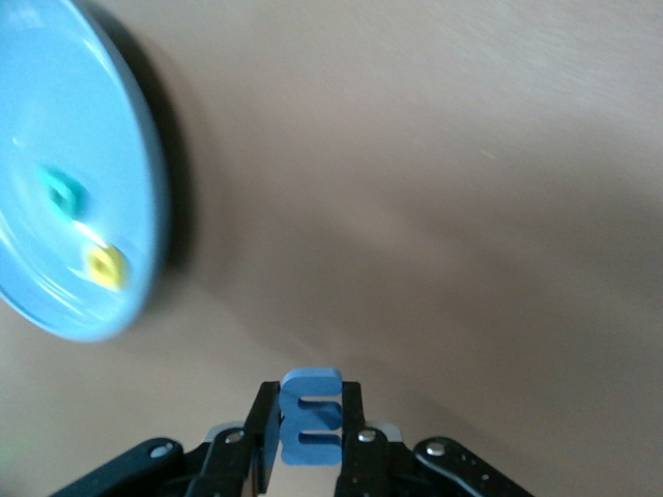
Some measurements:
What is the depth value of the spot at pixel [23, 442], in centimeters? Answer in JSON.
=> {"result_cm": 37.1}
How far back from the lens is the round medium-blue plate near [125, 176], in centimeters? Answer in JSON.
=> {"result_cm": 21.0}
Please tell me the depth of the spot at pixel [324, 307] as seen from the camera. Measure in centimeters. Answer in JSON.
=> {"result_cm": 18.7}
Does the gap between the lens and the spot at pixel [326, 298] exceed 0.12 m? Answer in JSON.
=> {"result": true}
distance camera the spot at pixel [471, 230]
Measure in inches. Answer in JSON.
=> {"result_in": 5.9}
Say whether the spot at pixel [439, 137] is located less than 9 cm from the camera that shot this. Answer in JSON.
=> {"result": false}
